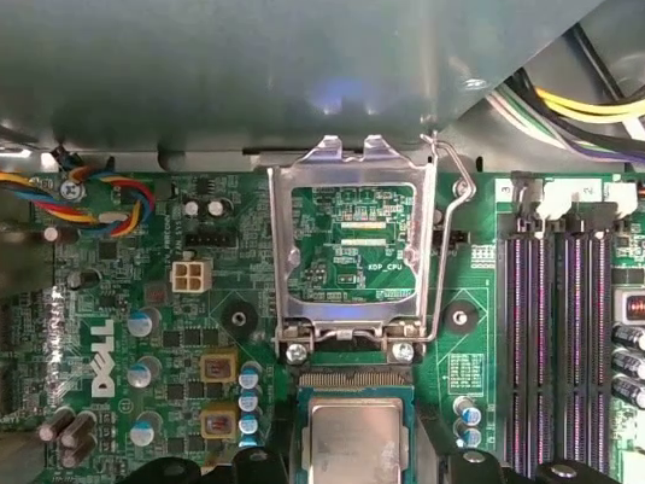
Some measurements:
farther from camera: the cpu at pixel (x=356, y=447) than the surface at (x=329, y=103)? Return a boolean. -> true
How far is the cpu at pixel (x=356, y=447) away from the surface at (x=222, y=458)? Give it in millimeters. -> It's about 44 mm.
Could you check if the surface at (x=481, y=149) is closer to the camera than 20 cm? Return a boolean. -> true
